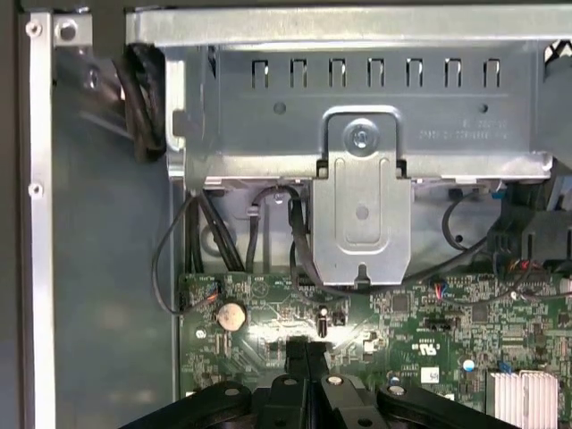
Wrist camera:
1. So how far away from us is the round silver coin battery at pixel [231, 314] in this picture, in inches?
Approx. 10.0 inches
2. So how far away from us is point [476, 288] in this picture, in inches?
Approx. 10.1 inches
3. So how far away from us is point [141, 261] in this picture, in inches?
Approx. 8.0 inches
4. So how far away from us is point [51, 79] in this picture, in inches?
Approx. 4.4 inches
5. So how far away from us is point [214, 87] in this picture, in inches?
Approx. 6.5 inches
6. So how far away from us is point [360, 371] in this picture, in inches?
Approx. 10.2 inches
